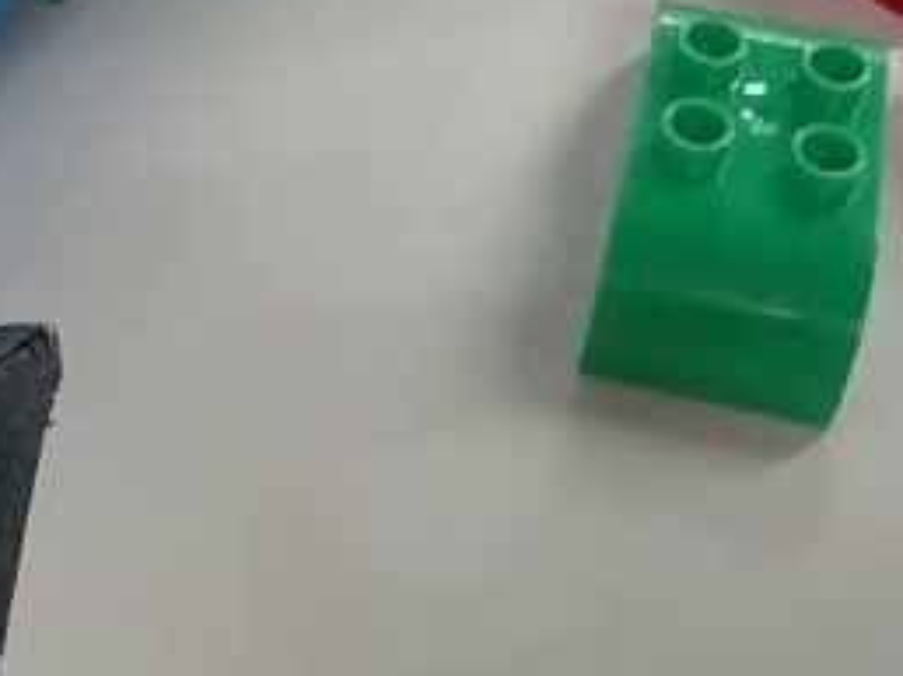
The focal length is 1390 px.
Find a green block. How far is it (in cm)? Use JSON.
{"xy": [743, 253], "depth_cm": 16.9}
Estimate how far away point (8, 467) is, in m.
0.092
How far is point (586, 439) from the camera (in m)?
0.172
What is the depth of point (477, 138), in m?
0.203
